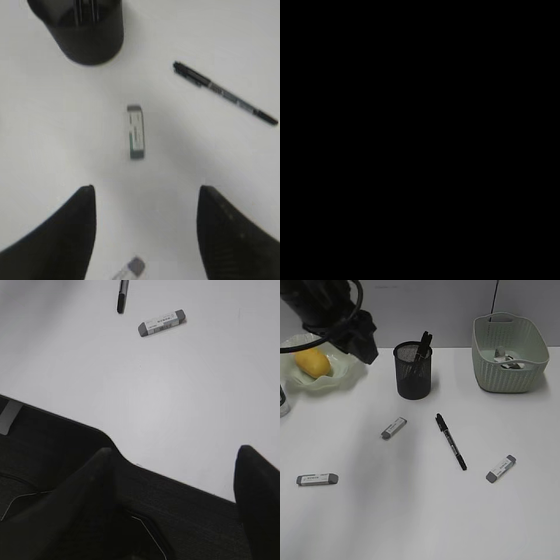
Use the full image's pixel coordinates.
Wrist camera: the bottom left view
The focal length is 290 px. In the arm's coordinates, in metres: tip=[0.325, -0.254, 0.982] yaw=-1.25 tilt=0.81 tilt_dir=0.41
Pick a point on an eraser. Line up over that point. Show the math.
Eraser: at (161, 323)
Spot straight below the gripper: (197, 515)
Error right in the picture ≈ -0.032 m
Error up in the picture ≈ 0.221 m
Picture right, in the arm's axes = (cos(yaw), sin(yaw)) = (cos(-1.25), sin(-1.25)) = (0.315, -0.949)
Picture up, in the arm's axes = (-sin(yaw), cos(yaw)) = (0.949, 0.315)
Move = error right × picture right + error up × picture up = -0.032 × (0.315, -0.949) + 0.221 × (0.949, 0.315) = (0.200, 0.100) m
Goal = tip + move = (0.325, -0.254) + (0.200, 0.100) = (0.525, -0.154) m
Length of the move = √(0.200² + 0.100²) = 0.224 m
Lined up before the move (within 0.02 m)? 0.224 ≥ 0.02, so no
